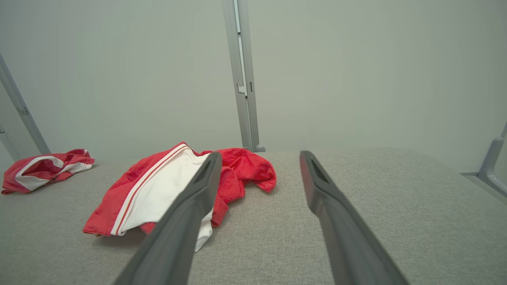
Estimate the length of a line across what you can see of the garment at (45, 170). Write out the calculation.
True size ≈ 6.5 cm
Endpoints: (40, 155), (50, 183)
Apparent size = sqrt((50 - 40)^2 + (183 - 155)^2) = 30 px
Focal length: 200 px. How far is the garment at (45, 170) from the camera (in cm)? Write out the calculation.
Depth = focal length * true size / apparent size = 200 * 6.5 / 30 = 43.3 cm
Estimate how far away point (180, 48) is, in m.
0.624
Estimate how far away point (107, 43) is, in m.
0.636
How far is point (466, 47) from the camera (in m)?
0.534
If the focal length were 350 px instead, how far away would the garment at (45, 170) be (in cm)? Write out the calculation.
Depth = focal length * true size / apparent size = 350 * 6.5 / 30 = 75.8 cm
